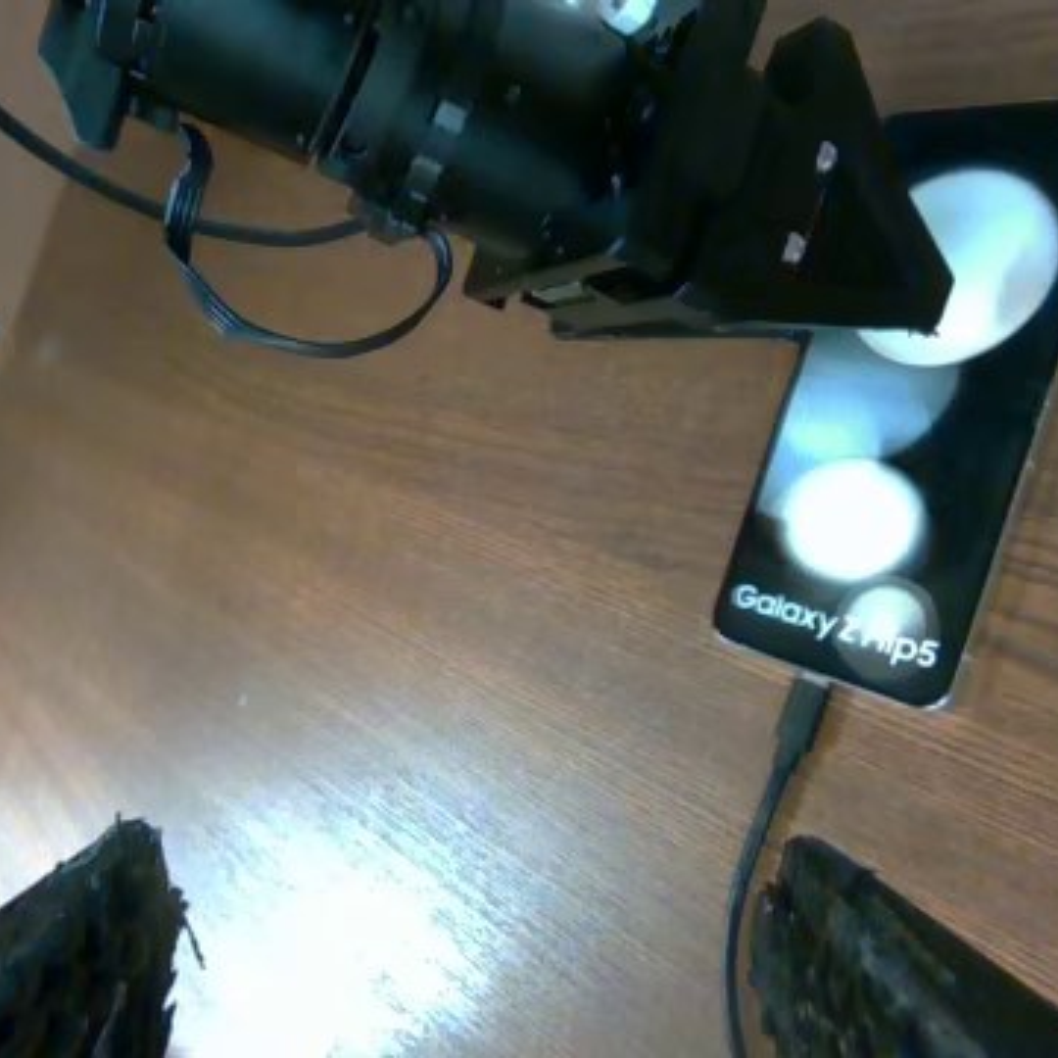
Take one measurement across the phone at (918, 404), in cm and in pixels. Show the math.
True size ≈ 16.8 cm
Endpoints: (824, 677), (1022, 105)
Size in the image = √((1022 − 824)² + (677 − 105)²) = 605 px
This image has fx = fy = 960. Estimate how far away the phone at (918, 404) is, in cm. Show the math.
Depth = focal length × true size ÷ size in the image = 960 × 16.8 ÷ 605 = 26.7 cm
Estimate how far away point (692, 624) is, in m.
0.301
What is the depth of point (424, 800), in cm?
36.0
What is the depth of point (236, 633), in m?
0.468
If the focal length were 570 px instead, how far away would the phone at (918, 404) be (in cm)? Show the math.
Depth = focal length × true size ÷ size in the image = 570 × 16.8 ÷ 605 = 15.8 cm
